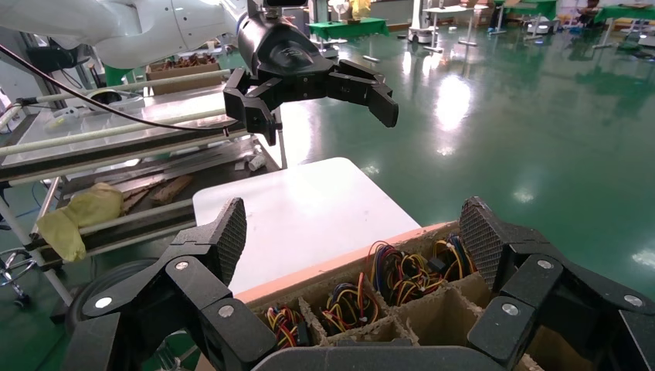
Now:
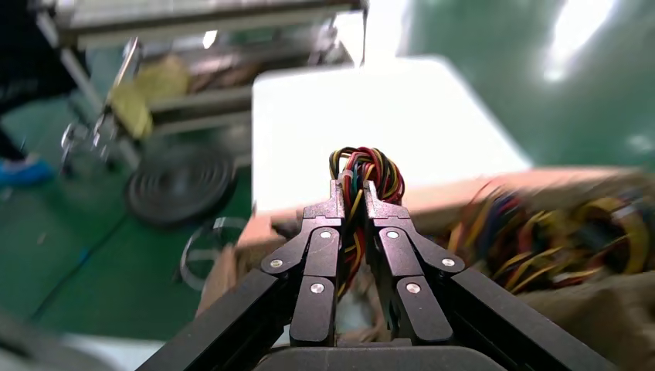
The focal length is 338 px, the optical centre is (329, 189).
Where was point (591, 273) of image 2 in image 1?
[439, 283]
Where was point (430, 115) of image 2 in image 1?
[344, 202]
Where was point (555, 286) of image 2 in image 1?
[423, 294]
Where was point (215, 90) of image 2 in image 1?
[148, 206]
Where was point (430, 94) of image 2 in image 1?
[342, 186]
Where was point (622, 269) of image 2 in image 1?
[456, 277]
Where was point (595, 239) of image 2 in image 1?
[439, 265]
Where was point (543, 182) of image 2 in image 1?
[410, 236]
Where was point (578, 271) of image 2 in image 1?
[433, 283]
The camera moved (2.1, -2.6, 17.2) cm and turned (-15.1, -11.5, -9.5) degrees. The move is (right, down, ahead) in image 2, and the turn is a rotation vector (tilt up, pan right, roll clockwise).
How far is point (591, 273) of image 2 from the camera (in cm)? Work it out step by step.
Match in image 1: (439, 283)
Lens distortion: small
Without the rotation = (439, 283) rotated by (15.1, 11.5, 9.5) degrees = (502, 219)
Parallax in x = 502 − 591 = -89 px
Pixels from centre = 502 − 329 = 173 px
Depth = (focal length × move right − pixels from centre × move ahead) / parallax = (338 × 2.1 − 173 × 17.2) / (-89) = (709.8 − 2975.6) / (-89) = -2265.8 / (-89) = 25.5 cm
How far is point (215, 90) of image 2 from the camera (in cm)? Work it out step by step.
Match in image 1: (148, 206)
Lens distortion: small
Without the rotation = (148, 206) rotated by (15.1, 11.5, 9.5) degrees = (231, 95)
Parallax in x = 231 − 215 = 16 px
Pixels from centre = 231 − 329 = -98 px
Depth = (focal length × move right − pixels from centre × move ahead) / parallax = (338 × 2.1 − (-98) × 17.2) / 16 = (709.8 − (-1685.6)) / 16 = 2395.4 / 16 = 149.7 cm
